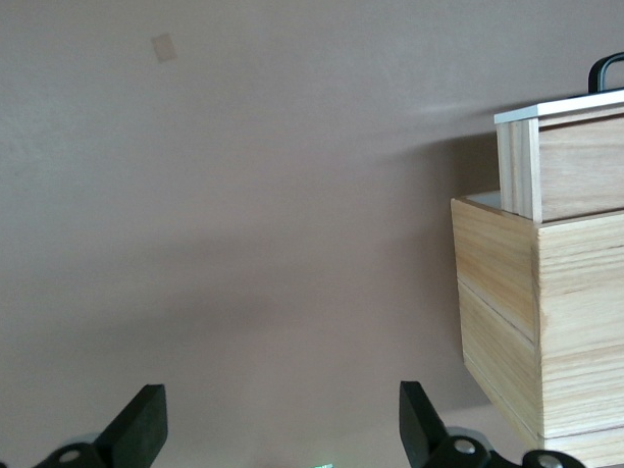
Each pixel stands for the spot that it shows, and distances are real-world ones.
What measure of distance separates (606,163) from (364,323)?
1.133 feet

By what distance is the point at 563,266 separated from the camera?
333 millimetres

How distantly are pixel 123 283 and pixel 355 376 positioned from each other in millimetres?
360

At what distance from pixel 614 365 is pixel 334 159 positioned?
1.195ft

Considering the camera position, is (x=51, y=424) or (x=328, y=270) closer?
(x=328, y=270)

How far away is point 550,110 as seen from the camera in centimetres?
32.9

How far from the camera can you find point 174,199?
1.707 ft

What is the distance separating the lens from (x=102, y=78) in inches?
19.04

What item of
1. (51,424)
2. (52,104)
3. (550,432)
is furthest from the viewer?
(51,424)

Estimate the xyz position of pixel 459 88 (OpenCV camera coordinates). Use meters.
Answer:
(0.187, -0.185, 0.503)

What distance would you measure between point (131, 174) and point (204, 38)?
0.637 feet

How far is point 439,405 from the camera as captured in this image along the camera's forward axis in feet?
1.99

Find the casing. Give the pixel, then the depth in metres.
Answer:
[551,329], 0.345 metres

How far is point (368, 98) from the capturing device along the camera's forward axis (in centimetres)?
50.1

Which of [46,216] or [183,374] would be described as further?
[183,374]

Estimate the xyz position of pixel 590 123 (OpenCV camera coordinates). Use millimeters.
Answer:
(277, -109, 393)

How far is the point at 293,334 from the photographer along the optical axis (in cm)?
57.1

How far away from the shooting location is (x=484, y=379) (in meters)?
0.50
